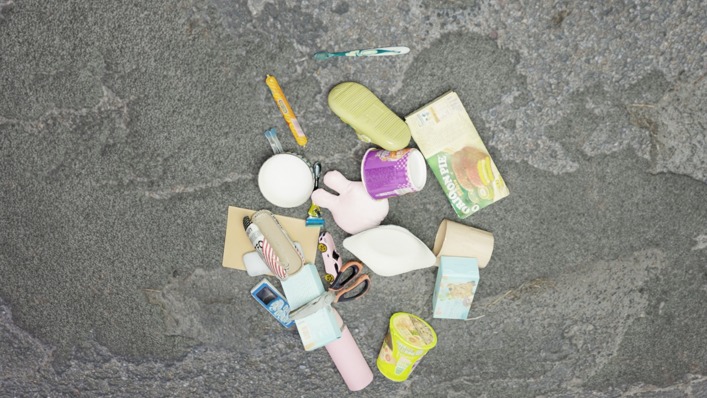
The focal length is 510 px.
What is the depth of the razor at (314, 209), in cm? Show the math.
Opposite edges: (315, 161), (315, 226)
Physical size parallel to the image plane ≈ 13.9 cm
Size in pixels = 226 − 161 = 65 px
Depth = focal length × physical size ÷ size in pixels = 510 × 13.9 ÷ 65 = 109.1 cm
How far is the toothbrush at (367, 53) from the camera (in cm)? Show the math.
Opposite edges: (313, 56), (410, 49)
Physical size parallel to the image plane ≈ 19.2 cm
Size in pixels = √((410 − 313)² + (56 − 49)²) = 97 px
Depth = focal length × physical size ÷ size in pixels = 510 × 19.2 ÷ 97 = 100.9 cm
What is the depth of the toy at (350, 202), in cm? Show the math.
Opposite edges: (323, 176), (385, 217)
Physical size parallel to the image plane ≈ 15.7 cm
Size in pixels = √((385 − 323)² + (217 − 176)²) = 74 px
Depth = focal length × physical size ÷ size in pixels = 510 × 15.7 ÷ 74 = 108.2 cm
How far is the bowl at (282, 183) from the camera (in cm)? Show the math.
Opposite edges: (257, 180), (314, 180)
Physical size parallel to the image plane ≈ 11.8 cm
Size in pixels = 314 − 257 = 57 px
Depth = focal length × physical size ÷ size in pixels = 510 × 11.8 ÷ 57 = 105.6 cm
